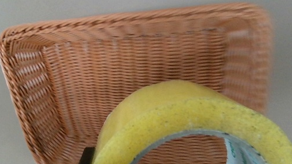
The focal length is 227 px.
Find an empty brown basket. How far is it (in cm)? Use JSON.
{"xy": [108, 66], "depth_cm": 35.2}
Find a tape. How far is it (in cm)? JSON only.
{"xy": [196, 108], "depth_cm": 10.5}
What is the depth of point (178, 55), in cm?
33.1
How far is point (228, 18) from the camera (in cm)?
26.2
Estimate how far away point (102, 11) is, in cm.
32.7
